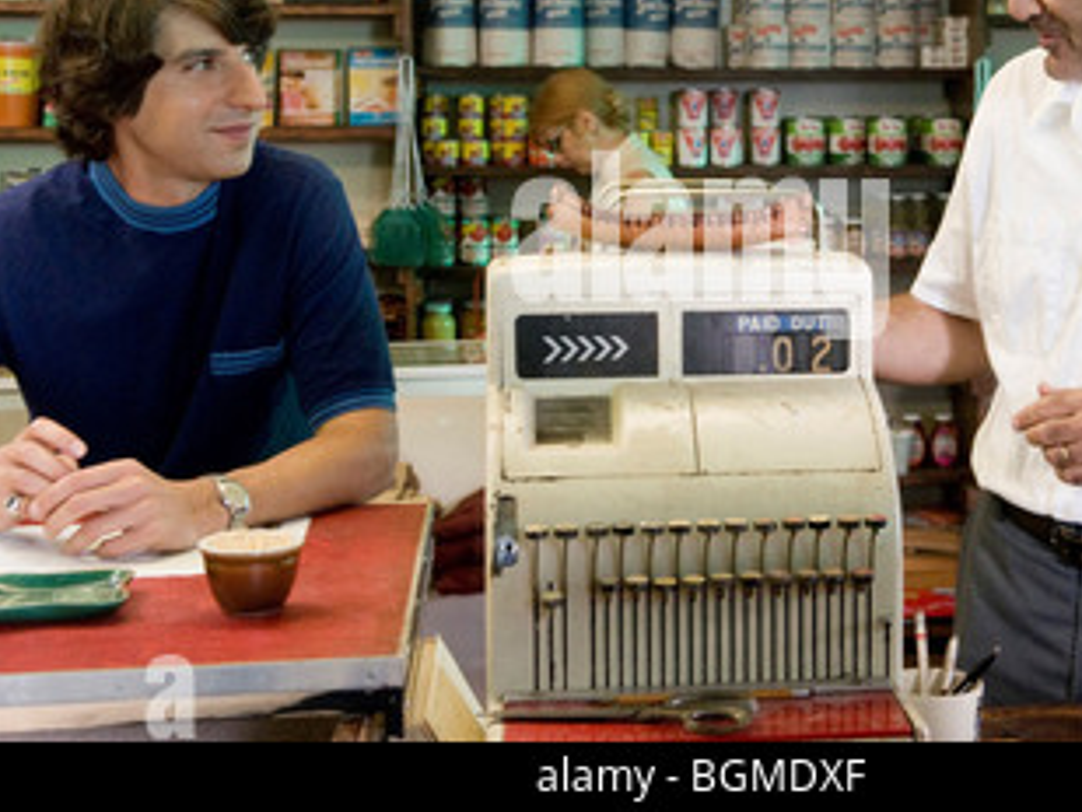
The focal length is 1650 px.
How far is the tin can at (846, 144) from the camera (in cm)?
539.1
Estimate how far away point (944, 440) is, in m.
5.484
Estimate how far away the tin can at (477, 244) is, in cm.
523.8
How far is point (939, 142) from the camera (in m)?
5.402
